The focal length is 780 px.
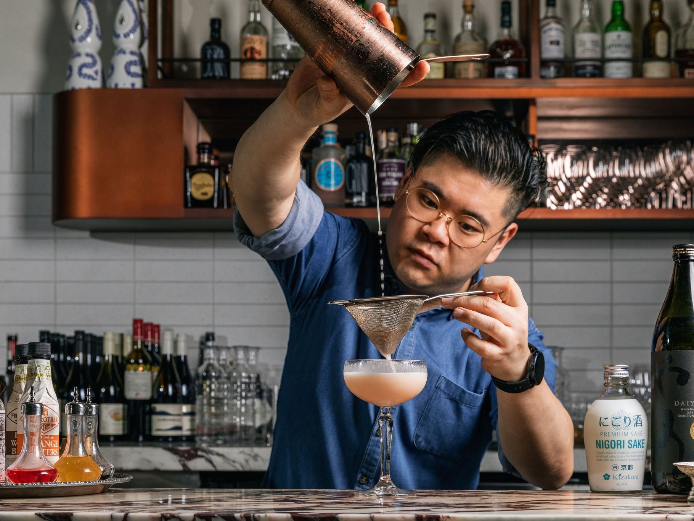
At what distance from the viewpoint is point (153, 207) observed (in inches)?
111

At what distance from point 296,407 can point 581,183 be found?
1654mm

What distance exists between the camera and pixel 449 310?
5.33ft

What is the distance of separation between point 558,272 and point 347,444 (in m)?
1.91

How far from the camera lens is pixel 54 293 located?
320cm

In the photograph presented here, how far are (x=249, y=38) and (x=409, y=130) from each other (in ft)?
2.33

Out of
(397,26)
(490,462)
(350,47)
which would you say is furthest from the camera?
(397,26)

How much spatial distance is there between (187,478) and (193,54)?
1.70 meters

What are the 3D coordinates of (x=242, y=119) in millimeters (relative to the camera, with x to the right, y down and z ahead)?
(-413, -556, 3080)

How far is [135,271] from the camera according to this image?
3.20 m

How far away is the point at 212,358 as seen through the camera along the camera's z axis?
9.52ft

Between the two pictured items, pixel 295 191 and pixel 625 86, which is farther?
pixel 625 86

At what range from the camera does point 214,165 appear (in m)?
2.85

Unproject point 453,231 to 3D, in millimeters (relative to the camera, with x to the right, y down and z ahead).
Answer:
(209, -57, 1534)

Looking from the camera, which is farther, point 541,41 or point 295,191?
point 541,41

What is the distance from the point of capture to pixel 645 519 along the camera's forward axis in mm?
883

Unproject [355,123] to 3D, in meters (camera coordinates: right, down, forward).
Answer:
(0.03, -0.54, 3.11)

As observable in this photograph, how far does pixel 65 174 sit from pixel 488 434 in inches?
76.6

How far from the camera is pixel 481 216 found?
1.56 m

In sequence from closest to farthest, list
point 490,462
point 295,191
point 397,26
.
1. point 295,191
2. point 490,462
3. point 397,26

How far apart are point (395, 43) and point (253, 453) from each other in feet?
5.82

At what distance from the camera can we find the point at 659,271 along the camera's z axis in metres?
3.17

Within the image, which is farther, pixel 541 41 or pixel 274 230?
pixel 541 41
